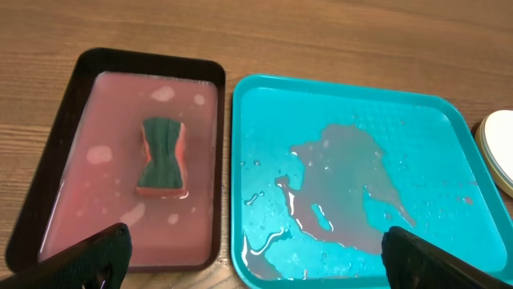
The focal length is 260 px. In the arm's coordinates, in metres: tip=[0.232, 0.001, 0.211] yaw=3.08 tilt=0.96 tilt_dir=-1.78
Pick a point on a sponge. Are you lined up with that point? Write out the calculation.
Sponge: at (164, 156)
Spot straight below the gripper: (213, 267)
Error right in the image: about -0.067 m
Error up in the image: about 0.113 m
Image right, in the arm's axes = (cos(yaw), sin(yaw)) = (cos(3.08), sin(3.08)) = (-0.998, 0.062)
Image up, in the arm's axes = (-sin(yaw), cos(yaw)) = (-0.062, -0.998)
Move = error right * image right + error up * image up = -0.067 * (-0.998, 0.062) + 0.113 * (-0.062, -0.998) = (0.060, -0.117) m
New position = tip + move = (0.232, 0.001) + (0.060, -0.117) = (0.292, -0.116) m
Length of the move = sqrt(0.060^2 + (-0.117)^2) = 0.131 m
Lined up (within 0.02 m)? 0.131 >= 0.02, so no
